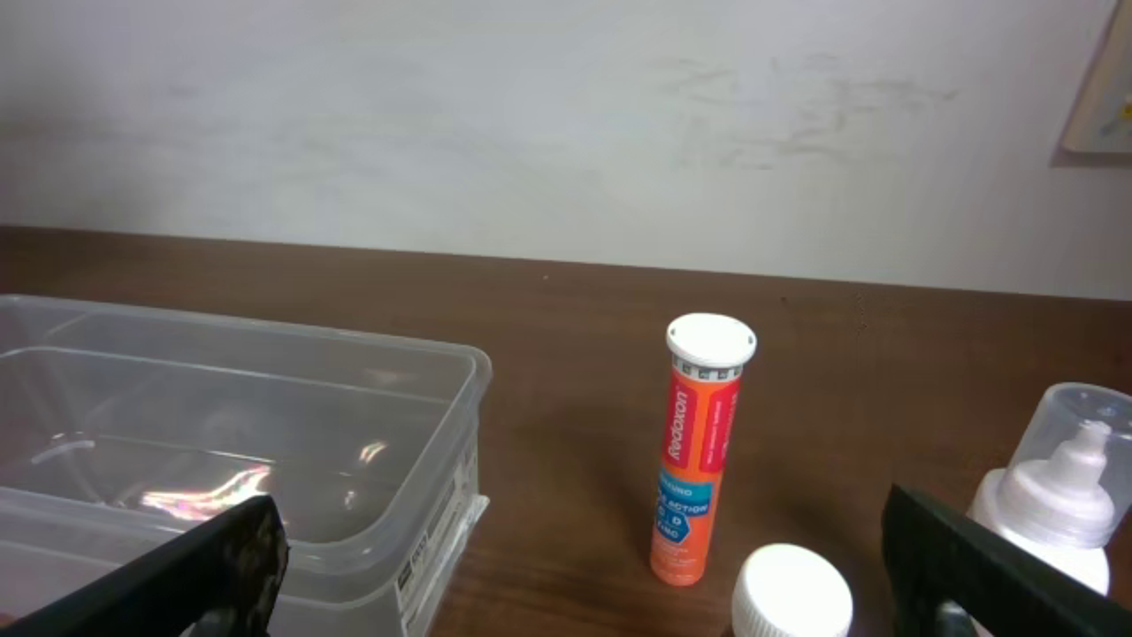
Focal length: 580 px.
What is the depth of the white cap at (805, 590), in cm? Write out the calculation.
Actual span: about 2.9 cm
Edge pixels: (734, 590), (848, 590)
Span in the image = 848 - 734 = 114 px
Depth = focal length * actual span / span in the image = 580 * 2.9 / 114 = 14.8 cm
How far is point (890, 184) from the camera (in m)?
0.531
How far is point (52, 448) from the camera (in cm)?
36.4
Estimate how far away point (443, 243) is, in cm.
63.9
